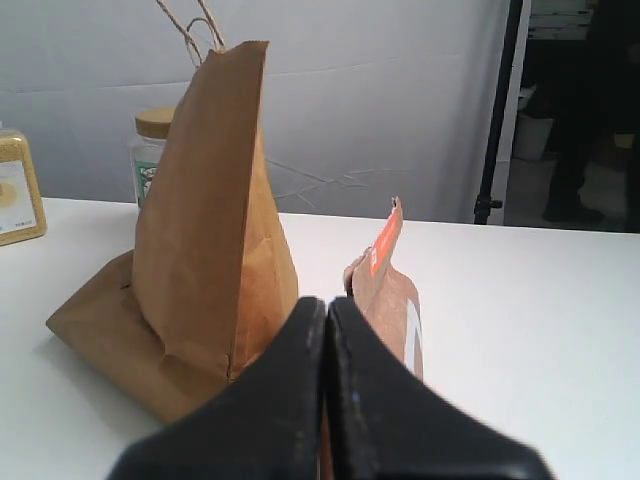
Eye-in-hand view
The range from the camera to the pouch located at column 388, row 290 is 30.3 centimeters.
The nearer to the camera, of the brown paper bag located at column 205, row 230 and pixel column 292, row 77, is the brown paper bag located at column 205, row 230.
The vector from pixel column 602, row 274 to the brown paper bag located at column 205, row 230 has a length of 47.5 centimeters.
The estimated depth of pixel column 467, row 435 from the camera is 6.0 centimeters.
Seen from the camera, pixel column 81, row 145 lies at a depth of 95.9 centimeters.
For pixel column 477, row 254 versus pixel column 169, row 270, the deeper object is pixel column 477, row 254.
